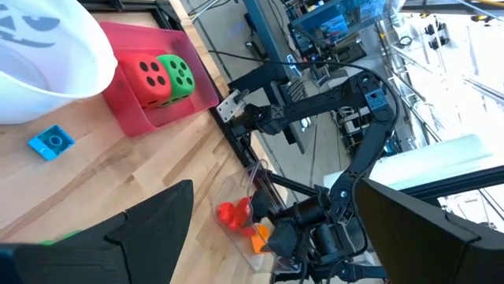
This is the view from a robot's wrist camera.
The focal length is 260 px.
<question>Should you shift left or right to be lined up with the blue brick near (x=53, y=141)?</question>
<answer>Left for the blue brick near (x=53, y=141).</answer>
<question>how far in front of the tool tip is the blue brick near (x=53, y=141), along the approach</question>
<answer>202 mm from the fingertips.</answer>
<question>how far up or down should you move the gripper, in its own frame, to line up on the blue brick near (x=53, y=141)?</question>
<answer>Move 50 mm down.</answer>
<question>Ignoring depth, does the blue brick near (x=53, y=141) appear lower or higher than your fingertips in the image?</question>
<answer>In the image, the blue brick near (x=53, y=141) appears higher than the fingertips.</answer>
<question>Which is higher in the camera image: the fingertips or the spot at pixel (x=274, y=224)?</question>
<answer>In the camera image, the fingertips appear higher than the spot at pixel (x=274, y=224).</answer>
